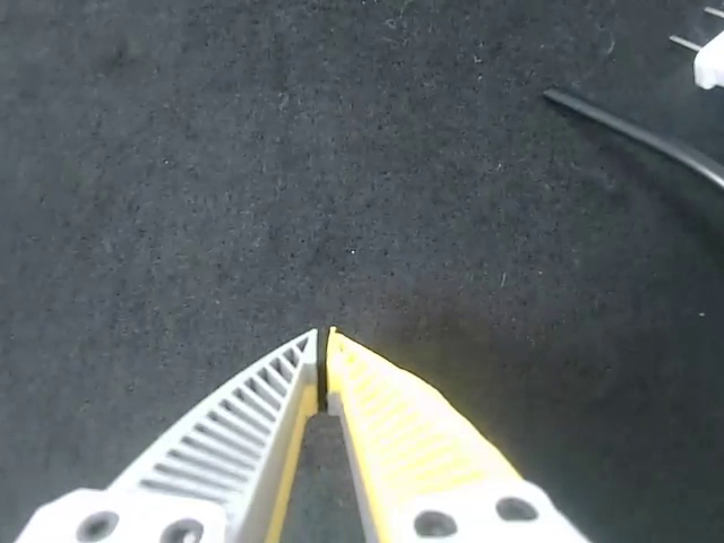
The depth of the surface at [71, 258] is 17.5 cm.
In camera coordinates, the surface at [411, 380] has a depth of 10.8 cm.
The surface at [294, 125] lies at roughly 17.3 cm from the camera.
